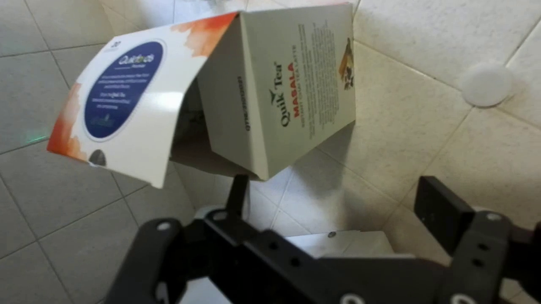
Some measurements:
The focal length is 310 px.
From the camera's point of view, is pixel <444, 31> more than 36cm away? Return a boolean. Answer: false
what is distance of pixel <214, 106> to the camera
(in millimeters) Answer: 197mm
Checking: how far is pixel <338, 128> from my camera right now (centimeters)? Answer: 24.7cm
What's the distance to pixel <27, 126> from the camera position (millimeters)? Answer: 373mm
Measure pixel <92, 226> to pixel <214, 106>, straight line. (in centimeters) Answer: 31.9cm
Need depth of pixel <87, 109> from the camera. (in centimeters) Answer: 18.4cm
